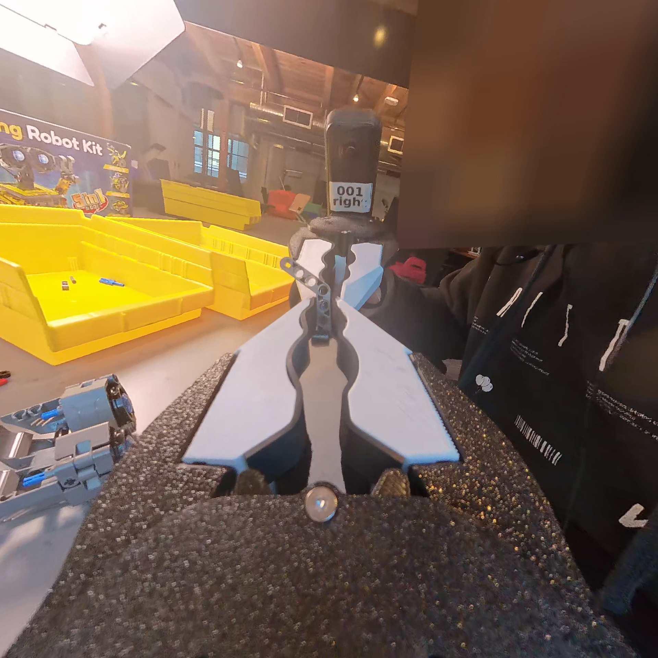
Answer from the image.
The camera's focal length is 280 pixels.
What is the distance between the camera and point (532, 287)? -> approximately 0.253 meters
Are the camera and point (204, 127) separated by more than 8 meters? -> no
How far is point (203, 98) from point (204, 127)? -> approximately 0.388 meters
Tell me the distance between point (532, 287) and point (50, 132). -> approximately 0.724 meters
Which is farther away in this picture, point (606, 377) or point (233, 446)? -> point (606, 377)
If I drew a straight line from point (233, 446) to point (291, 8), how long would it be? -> approximately 4.335 meters
